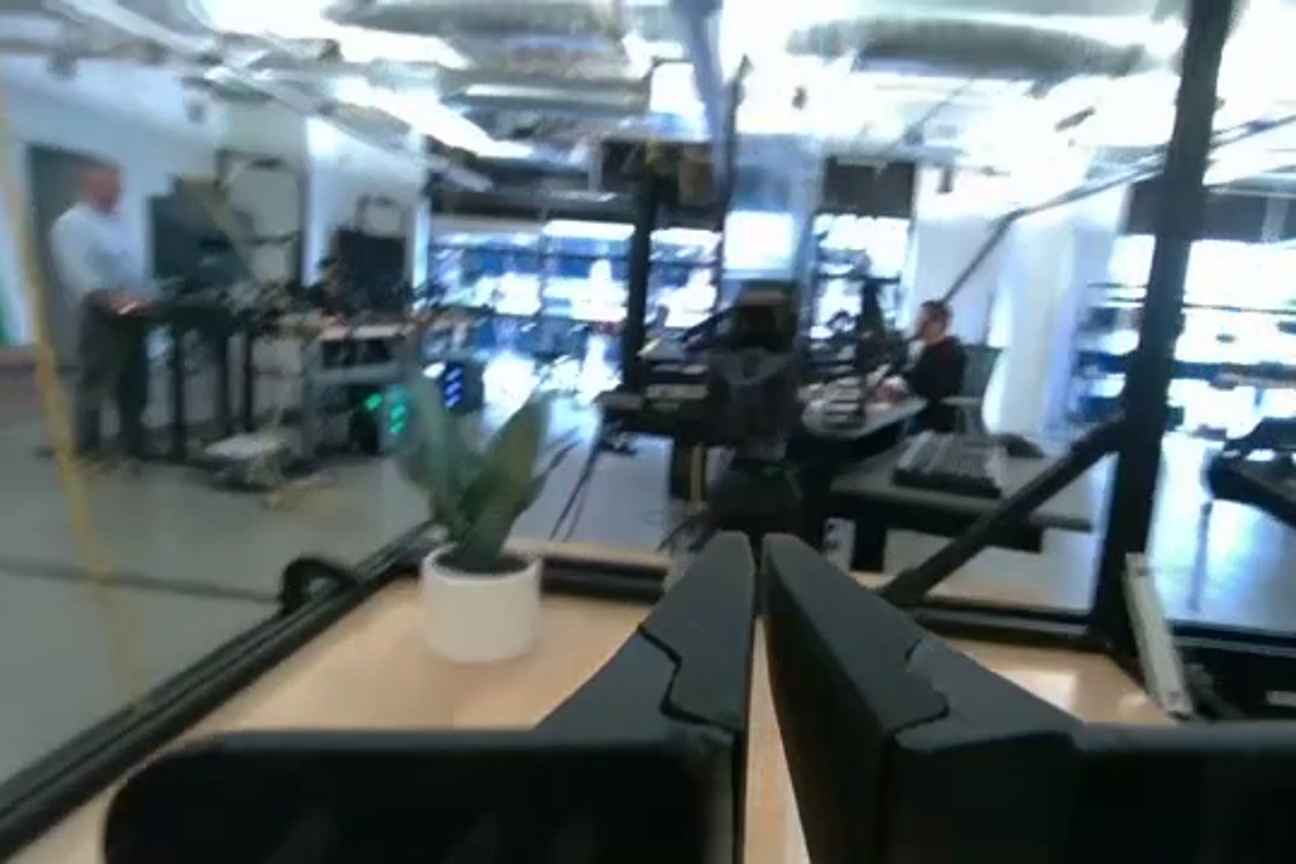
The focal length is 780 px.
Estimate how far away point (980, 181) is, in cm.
404.7
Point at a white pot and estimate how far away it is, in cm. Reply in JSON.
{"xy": [478, 608], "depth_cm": 61.9}
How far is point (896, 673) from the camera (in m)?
0.067
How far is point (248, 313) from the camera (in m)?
3.825
